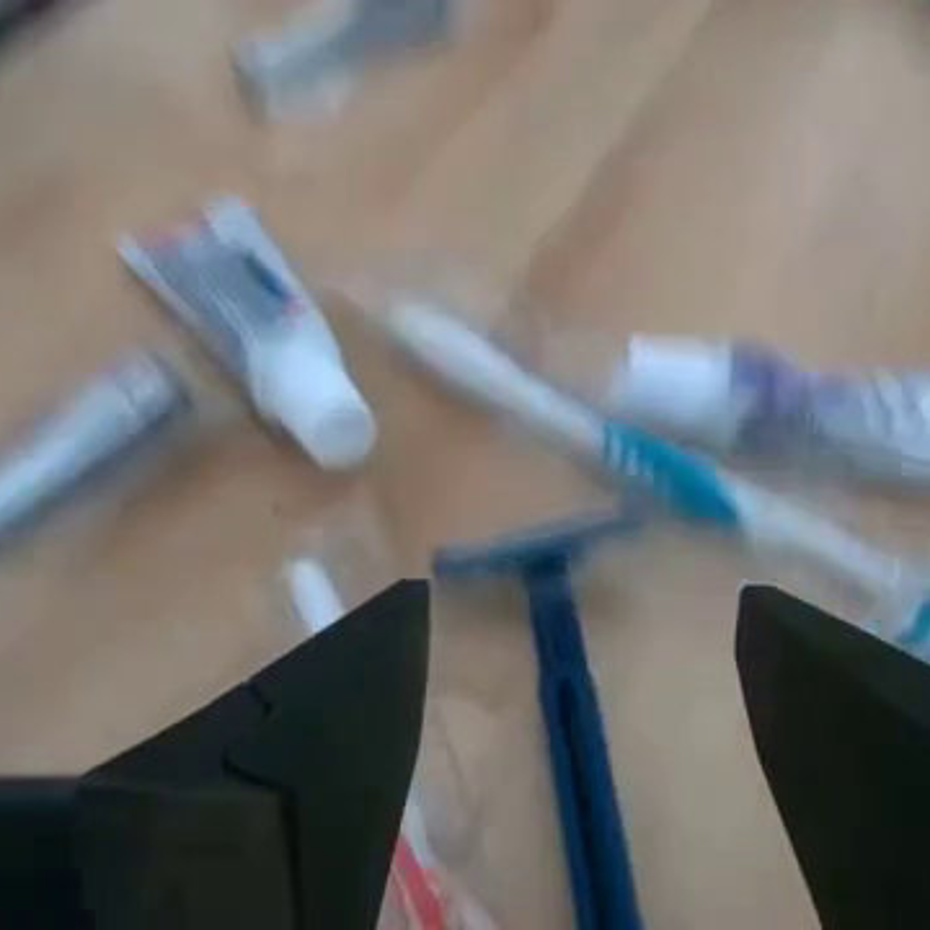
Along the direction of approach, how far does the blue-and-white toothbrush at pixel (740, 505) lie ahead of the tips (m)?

0.063 m from the fingertips.

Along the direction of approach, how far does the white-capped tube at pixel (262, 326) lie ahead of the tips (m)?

0.080 m from the fingertips.

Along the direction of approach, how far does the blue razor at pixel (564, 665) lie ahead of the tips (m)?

0.038 m from the fingertips.

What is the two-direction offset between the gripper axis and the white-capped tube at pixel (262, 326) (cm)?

To center the white-capped tube at pixel (262, 326) on the tool axis, the gripper moves 6.6 cm to the left and 2.1 cm up.

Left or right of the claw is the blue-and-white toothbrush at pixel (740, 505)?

The blue-and-white toothbrush at pixel (740, 505)? right.

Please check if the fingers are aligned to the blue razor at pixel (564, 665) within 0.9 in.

No.

